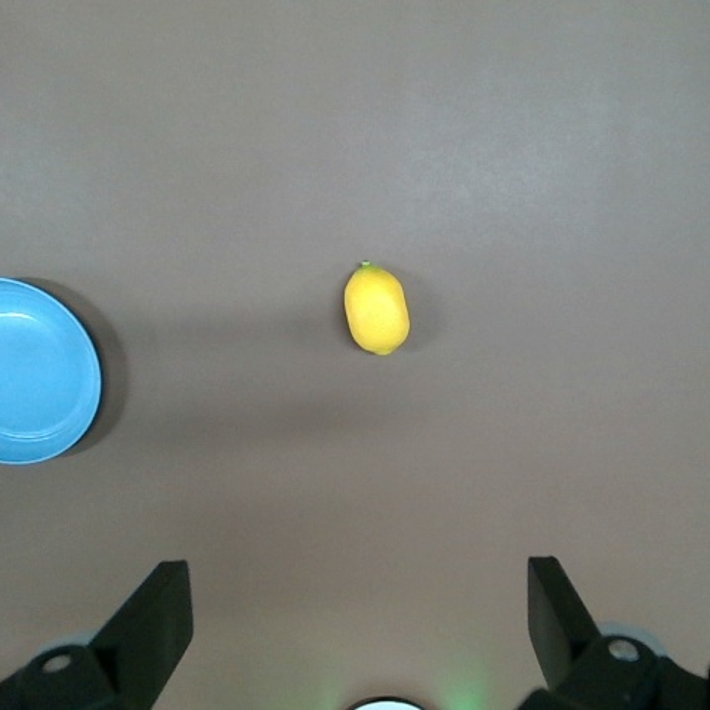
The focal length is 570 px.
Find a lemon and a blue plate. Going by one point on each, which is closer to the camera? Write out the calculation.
Lemon: at (377, 309), depth ~ 54.3 cm
Blue plate: at (9, 372), depth ~ 60.1 cm
Depths: 54.3 < 60.1
Closer: lemon
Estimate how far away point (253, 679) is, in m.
0.697
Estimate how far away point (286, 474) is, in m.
0.638
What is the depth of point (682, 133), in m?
0.560
